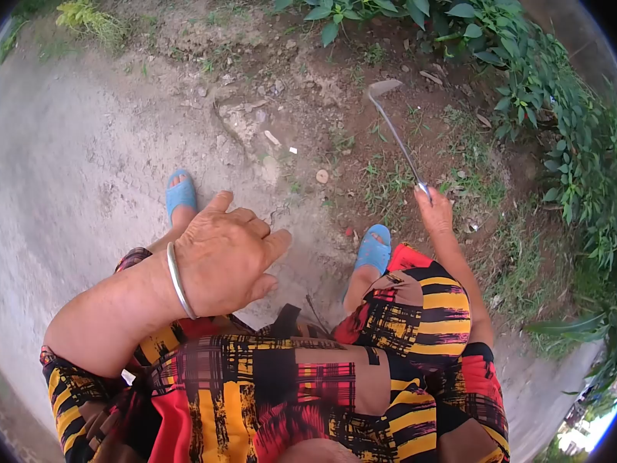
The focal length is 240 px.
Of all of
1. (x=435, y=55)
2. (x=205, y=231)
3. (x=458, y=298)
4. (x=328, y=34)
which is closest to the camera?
(x=205, y=231)

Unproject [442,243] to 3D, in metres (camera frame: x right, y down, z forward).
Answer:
(0.246, 0.021, 0.386)

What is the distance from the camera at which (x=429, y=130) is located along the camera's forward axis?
0.506 meters

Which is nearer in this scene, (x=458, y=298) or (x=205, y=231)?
(x=205, y=231)

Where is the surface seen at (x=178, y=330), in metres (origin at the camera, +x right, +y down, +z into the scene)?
(-0.150, 0.115, 0.228)

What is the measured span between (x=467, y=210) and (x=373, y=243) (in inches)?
12.06

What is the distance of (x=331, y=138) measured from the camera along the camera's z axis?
1.861ft

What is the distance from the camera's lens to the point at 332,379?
18.6 centimetres

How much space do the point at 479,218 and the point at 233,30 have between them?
0.882m

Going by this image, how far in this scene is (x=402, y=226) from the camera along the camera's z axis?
636 millimetres

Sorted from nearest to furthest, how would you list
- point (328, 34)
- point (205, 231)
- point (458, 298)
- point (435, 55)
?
point (205, 231) < point (458, 298) < point (328, 34) < point (435, 55)

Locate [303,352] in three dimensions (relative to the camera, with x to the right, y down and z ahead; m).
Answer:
(-0.004, 0.119, 0.212)

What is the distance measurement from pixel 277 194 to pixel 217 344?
0.448 metres

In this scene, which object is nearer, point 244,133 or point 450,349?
point 450,349

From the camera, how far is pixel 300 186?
60.1 centimetres

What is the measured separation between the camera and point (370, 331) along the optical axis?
10.66 inches

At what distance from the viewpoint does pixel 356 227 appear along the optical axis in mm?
633

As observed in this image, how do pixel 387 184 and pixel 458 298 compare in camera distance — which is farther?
pixel 387 184

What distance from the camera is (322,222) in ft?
2.045

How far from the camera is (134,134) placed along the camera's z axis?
53.9 cm

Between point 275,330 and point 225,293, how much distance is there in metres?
0.197

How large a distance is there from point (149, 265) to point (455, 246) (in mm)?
458

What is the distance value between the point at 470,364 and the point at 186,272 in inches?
11.82
